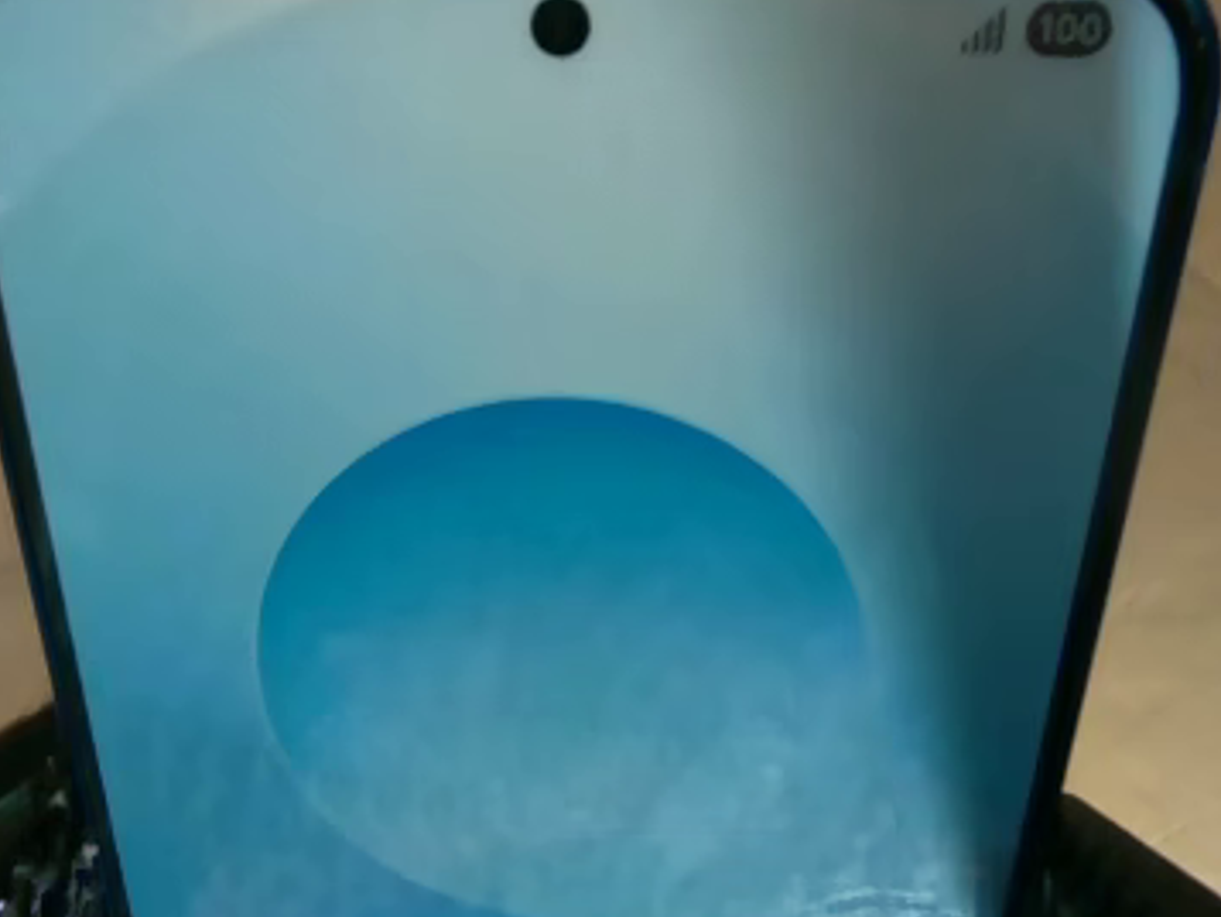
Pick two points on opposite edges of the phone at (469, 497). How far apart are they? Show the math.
Real span ~ 7.4 cm
Opposite edges: (15, 497), (1123, 497)
Span in the image = 1123 - 15 = 1108 px
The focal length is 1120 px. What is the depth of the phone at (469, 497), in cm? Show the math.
Distance from the camera = focal length * real span / span in the image = 1120 * 7.4 / 1108 = 7.5 cm
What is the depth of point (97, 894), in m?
0.09
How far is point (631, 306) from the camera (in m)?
0.07
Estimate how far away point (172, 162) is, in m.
0.07
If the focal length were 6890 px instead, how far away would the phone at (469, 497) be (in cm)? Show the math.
Distance from the camera = focal length * real span / span in the image = 6890 * 7.4 / 1108 = 46.0 cm
